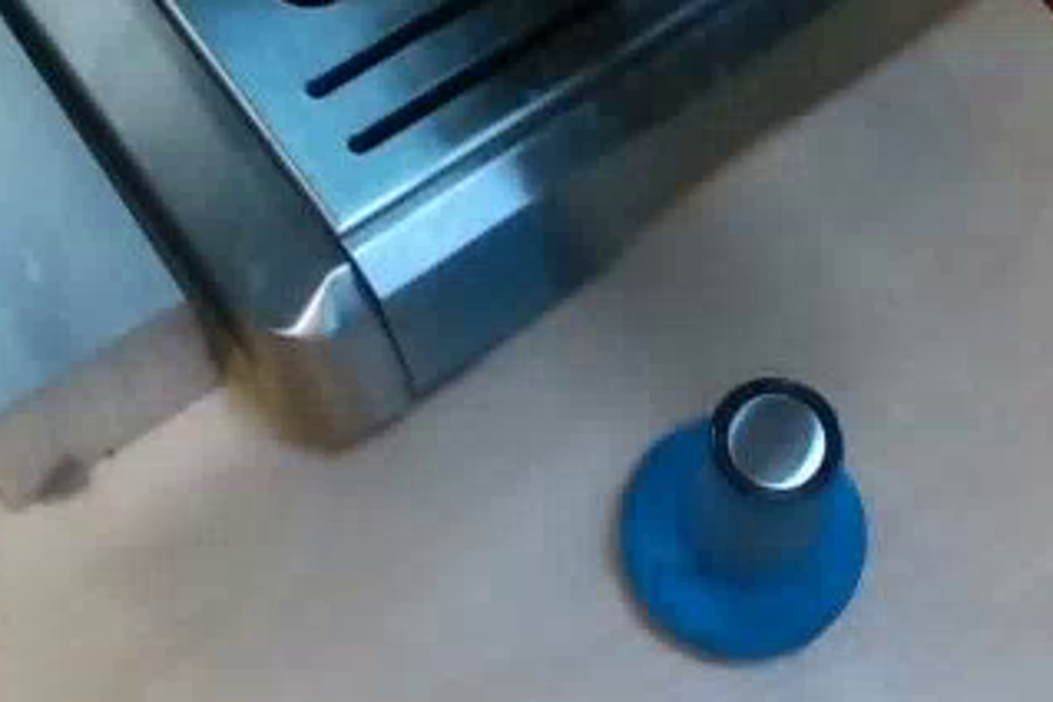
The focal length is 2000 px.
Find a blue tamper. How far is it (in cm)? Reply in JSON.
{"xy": [743, 511], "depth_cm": 36.4}
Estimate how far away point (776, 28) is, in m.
0.419
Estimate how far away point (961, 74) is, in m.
0.473
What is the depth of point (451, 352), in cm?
41.9
